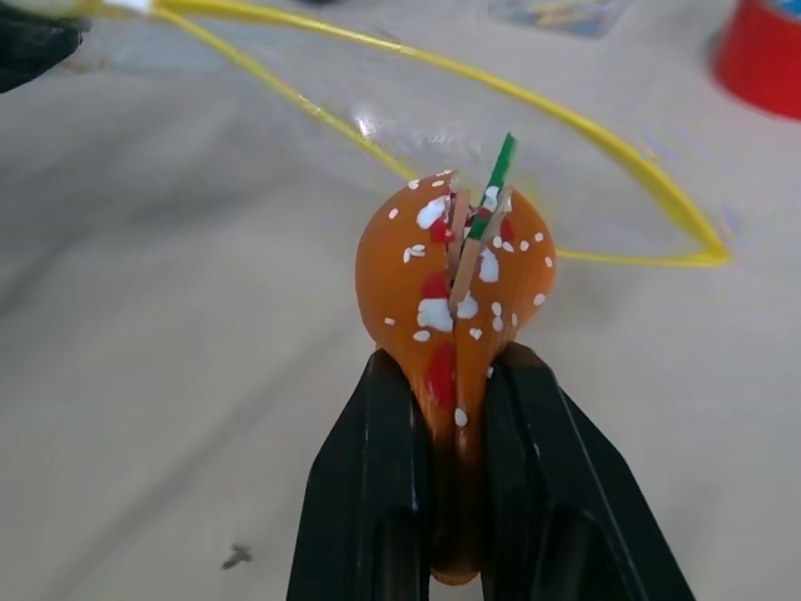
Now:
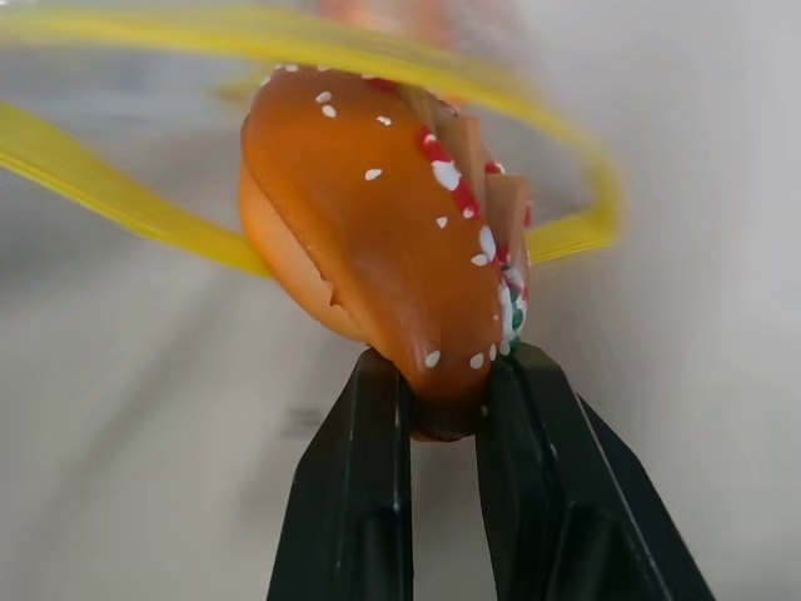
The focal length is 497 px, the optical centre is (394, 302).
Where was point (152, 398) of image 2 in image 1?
[126, 513]
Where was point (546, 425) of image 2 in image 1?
on the gripper
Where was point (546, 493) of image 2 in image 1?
on the gripper
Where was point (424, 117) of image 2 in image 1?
moved
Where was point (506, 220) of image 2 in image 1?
moved
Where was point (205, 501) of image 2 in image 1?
out of view
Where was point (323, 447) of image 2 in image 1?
on the gripper
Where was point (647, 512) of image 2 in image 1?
on the gripper
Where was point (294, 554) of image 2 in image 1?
on the gripper
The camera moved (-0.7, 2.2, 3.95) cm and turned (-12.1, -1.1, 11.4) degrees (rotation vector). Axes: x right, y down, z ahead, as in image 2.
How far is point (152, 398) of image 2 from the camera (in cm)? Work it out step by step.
Same point in image 1: (126, 513)
Lens distortion: small
Corrected for the turn = (126, 513) rotated by (12.1, 1.1, -11.4) degrees = (190, 440)
Disparity in y = 440 - 398 = 42 px
Pixels from centre = 440 - 302 = 138 px
Depth = (focal length * move down - pixels from centre * move ahead) / disparity = (497 * 2.2 - 138 * 3.95) / 42 = (1093.4 - 545.1) / 42 = 548.3 / 42 = 13.1 cm
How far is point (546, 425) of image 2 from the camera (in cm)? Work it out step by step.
Same point in image 1: it moves with the camera, so can't triangulate
Depth ≈ 6.5 cm
